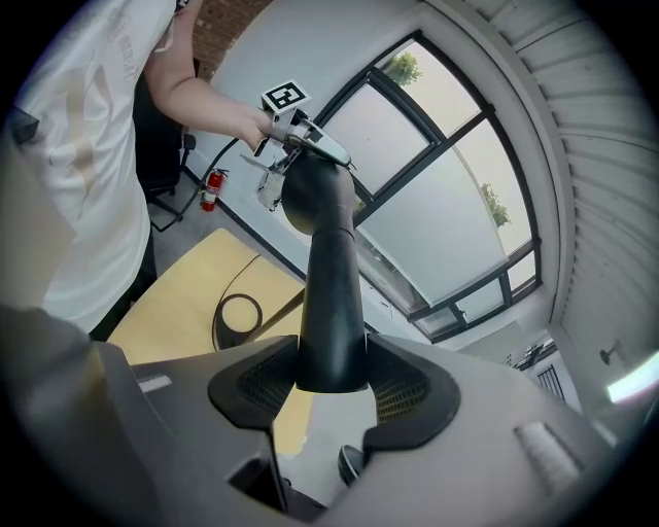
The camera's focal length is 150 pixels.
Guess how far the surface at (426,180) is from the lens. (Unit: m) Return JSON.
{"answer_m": 1.22}
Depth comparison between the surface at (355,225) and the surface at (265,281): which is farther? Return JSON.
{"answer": "surface at (355,225)"}
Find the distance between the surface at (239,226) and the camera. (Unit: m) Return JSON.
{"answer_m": 1.57}
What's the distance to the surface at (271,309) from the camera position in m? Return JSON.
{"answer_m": 0.53}
